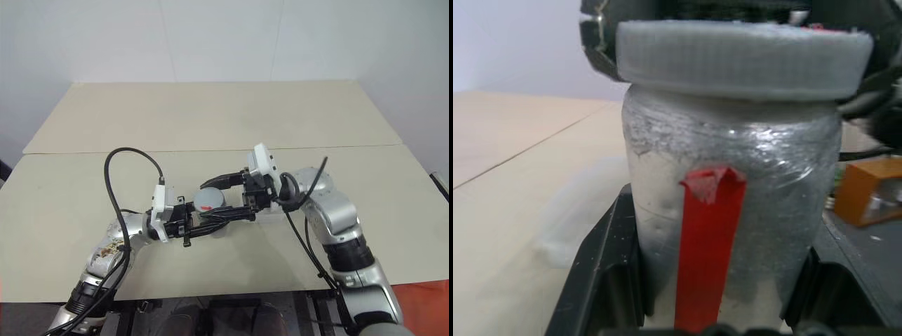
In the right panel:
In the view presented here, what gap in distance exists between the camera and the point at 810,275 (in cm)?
6.2

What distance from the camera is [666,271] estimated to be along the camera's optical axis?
0.060 meters

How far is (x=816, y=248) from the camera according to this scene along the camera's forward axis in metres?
0.062

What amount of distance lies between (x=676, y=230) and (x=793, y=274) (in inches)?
1.15

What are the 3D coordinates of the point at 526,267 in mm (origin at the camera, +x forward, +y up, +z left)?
(191, -69, 105)

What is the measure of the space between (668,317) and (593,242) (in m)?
0.026

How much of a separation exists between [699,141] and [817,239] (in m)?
0.038

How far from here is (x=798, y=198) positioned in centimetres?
5.4

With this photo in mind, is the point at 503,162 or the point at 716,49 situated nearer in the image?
the point at 716,49

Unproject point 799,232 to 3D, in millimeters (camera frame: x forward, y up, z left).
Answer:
(56, -13, -25)

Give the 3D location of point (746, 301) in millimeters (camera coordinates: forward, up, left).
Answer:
(61, -30, -15)

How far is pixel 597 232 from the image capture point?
0.216 feet

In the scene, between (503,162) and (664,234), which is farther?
(503,162)

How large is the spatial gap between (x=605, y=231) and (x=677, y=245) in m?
0.019

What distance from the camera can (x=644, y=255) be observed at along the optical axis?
0.063 meters

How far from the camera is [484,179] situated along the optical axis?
0.300 m

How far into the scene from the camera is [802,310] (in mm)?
65

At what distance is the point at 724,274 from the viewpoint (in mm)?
57

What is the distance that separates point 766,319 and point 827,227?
0.027 metres

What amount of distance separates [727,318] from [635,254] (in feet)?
0.086

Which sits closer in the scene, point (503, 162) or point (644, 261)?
point (644, 261)
